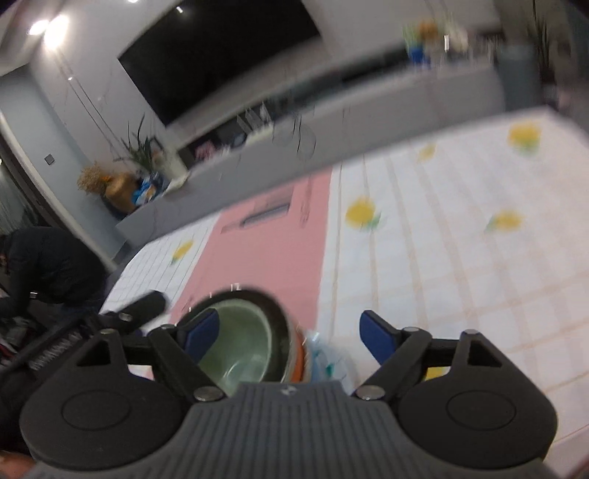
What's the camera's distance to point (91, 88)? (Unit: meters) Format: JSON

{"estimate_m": 1.559}

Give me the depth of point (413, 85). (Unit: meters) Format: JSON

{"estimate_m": 1.191}

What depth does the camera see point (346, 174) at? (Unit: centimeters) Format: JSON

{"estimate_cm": 53.1}

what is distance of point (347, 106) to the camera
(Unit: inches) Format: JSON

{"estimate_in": 53.3}

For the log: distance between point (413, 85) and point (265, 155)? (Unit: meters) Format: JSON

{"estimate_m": 0.968}

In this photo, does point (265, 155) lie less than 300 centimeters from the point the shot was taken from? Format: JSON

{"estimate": true}

